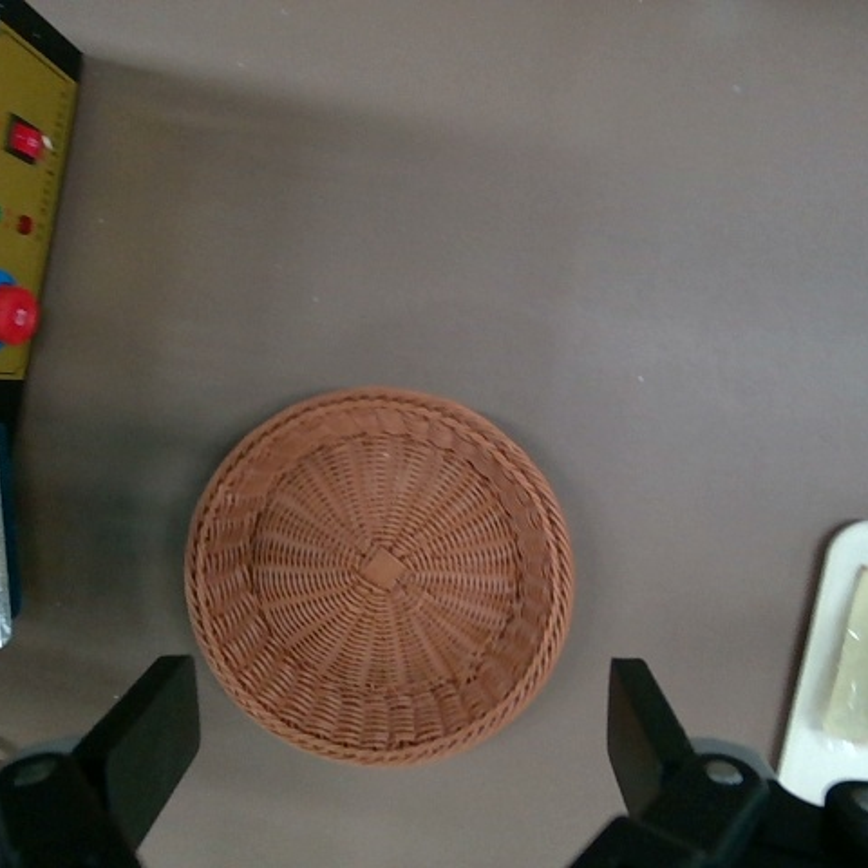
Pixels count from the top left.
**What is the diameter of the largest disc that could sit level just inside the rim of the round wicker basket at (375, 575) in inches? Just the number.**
10.6

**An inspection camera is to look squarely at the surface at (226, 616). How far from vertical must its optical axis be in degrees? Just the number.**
55

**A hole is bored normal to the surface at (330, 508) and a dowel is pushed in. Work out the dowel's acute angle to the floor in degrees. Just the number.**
84

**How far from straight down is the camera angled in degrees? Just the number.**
6

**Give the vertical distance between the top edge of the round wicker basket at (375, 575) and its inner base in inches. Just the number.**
1.6

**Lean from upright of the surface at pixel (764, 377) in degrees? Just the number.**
90

